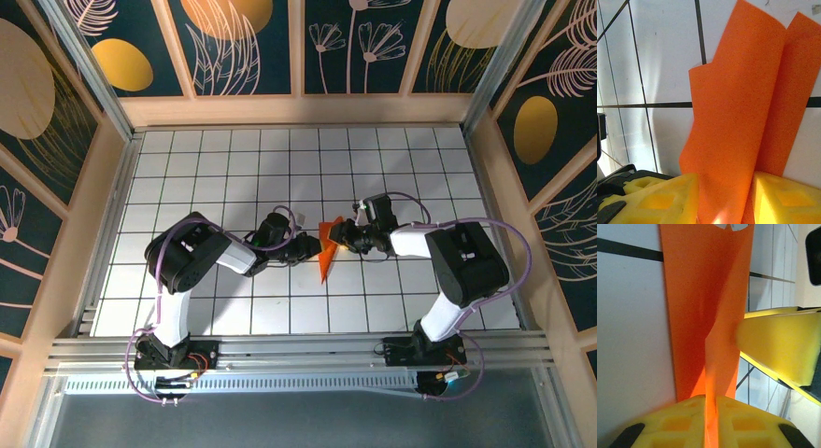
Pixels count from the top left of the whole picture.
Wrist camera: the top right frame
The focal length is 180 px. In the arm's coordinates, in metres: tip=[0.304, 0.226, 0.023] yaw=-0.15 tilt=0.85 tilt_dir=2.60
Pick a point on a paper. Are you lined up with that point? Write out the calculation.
Paper: pixel (748, 107)
Where the gripper would land if it went straight down: (738, 174)
Offset right in the image ≈ 0.007 m
Offset up in the image ≈ 0.038 m
Image right, in the arm's axes = (cos(yaw), sin(yaw)) = (cos(-0.15), sin(-0.15)) = (0.989, -0.149)
Image up, in the arm's axes = (-sin(yaw), cos(yaw)) = (0.149, 0.989)
Move = offset right * image right + offset up * image up = 0.007 * (0.989, -0.149) + 0.038 * (0.149, 0.989) = (0.013, 0.037) m
Target = tip + move = (0.304, 0.226) + (0.013, 0.037) = (0.317, 0.263) m
Distance to move = sqrt(0.013^2 + 0.037^2) = 0.039 m
Lined up (within 0.02 m)? 0.039 >= 0.02, so no
